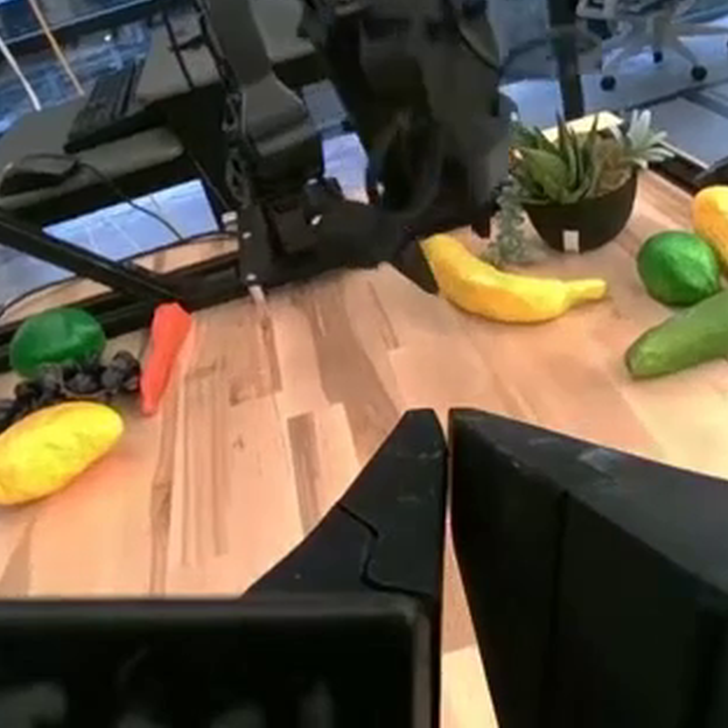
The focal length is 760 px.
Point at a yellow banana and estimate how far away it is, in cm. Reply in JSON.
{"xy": [507, 297], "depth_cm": 58.8}
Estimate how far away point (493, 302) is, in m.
0.594
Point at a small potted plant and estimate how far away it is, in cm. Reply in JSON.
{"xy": [575, 169], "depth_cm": 62.1}
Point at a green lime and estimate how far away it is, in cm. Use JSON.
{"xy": [677, 271], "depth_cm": 54.3}
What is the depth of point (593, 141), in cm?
63.3
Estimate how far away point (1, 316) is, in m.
0.849
